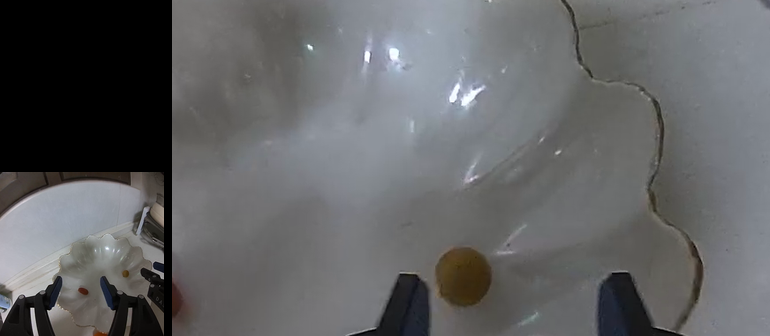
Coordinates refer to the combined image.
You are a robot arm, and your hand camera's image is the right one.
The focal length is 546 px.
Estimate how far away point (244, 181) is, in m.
0.24
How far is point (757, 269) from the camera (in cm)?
23.6
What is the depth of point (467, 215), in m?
0.23
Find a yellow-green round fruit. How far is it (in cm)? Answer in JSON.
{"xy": [462, 275], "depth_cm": 20.9}
